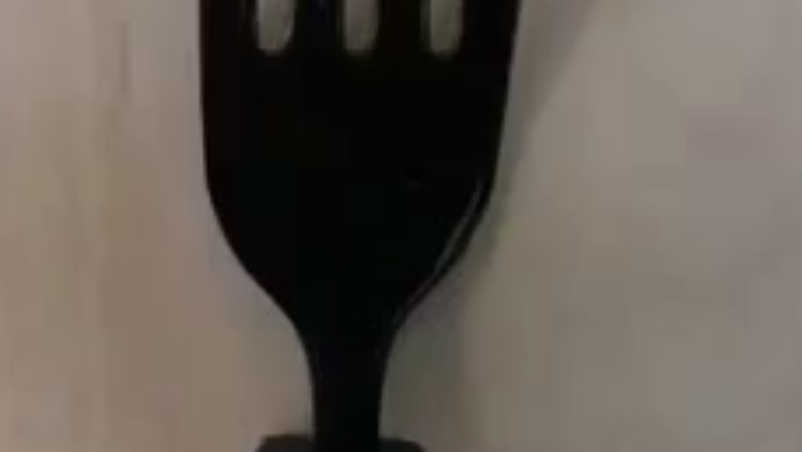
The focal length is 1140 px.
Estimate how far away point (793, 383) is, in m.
0.10
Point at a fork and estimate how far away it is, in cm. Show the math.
Pixel: (351, 131)
Opposite edges: (204, 86), (501, 104)
Apparent size = sqrt((501 - 204)**2 + (104 - 86)**2) = 298 px
True size ~ 2.5 cm
Distance = focal length * true size / apparent size = 1140 * 2.5 / 298 = 9.6 cm
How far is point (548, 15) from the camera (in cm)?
9.4
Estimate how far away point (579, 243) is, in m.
0.10
